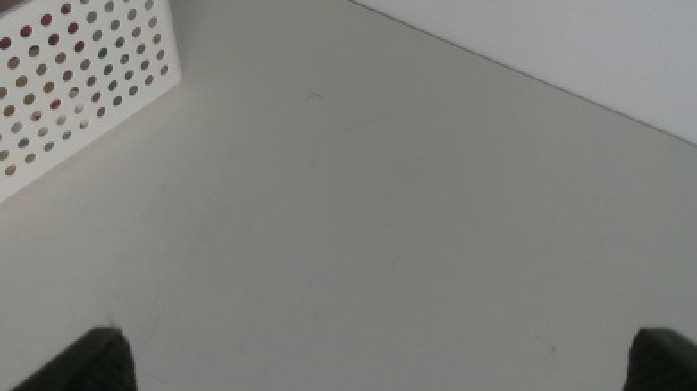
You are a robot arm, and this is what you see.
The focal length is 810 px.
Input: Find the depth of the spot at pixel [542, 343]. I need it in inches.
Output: Maybe 19.9 inches.
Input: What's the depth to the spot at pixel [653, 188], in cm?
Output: Around 58.0 centimeters.
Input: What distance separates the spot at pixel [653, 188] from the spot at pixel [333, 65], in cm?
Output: About 27.4 centimeters apart.
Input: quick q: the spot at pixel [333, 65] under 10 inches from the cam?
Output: no
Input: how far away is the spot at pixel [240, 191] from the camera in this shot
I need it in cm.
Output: It's roughly 59.6 centimeters from the lens.
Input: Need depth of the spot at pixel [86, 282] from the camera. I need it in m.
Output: The spot at pixel [86, 282] sits about 0.550 meters away.
